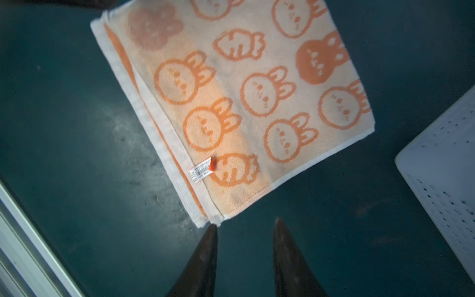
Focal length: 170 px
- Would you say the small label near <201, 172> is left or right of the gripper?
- left
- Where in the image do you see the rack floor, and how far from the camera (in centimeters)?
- I'd need a view that shows the rack floor, and this one doesn't.
